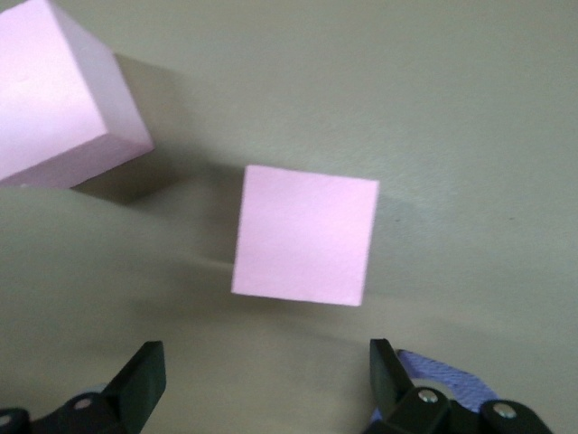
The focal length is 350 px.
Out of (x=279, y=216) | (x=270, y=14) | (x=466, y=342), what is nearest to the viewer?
(x=279, y=216)

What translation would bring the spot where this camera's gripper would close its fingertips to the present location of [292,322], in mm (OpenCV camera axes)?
(12, 7, 61)

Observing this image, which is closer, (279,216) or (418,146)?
(279,216)

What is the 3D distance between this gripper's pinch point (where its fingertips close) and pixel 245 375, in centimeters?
7.7

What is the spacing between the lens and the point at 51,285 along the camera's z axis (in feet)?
0.708

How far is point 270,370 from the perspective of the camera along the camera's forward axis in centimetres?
22.6

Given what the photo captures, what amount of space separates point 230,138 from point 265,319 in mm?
116

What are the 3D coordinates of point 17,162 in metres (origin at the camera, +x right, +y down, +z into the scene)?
(-0.124, -0.026, 0.157)

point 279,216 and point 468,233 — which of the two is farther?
point 468,233

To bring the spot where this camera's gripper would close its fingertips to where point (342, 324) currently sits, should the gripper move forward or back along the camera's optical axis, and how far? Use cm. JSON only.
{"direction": "forward", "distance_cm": 6.2}

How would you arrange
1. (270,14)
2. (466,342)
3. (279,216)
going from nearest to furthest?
(279,216), (270,14), (466,342)

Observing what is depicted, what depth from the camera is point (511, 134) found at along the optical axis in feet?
0.723

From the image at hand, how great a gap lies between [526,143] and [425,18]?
101 mm

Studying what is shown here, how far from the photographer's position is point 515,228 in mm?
225

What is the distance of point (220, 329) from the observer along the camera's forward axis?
0.223 m

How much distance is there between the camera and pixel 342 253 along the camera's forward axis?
164mm

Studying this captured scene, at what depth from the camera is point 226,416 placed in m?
0.227

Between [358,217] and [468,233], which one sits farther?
[468,233]

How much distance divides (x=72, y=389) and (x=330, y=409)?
0.167 metres

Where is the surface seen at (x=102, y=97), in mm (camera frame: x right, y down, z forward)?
(-91, -59, 168)

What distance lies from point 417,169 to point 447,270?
6.9cm

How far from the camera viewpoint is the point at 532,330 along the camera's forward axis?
0.759 feet

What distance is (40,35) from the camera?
15.4 cm

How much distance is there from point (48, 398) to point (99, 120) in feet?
0.605

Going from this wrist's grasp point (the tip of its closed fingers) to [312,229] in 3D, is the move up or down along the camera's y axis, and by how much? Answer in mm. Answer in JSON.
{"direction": "up", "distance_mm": 55}

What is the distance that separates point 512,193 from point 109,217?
0.837ft

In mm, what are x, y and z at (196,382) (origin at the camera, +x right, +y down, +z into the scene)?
(-61, 106, 225)
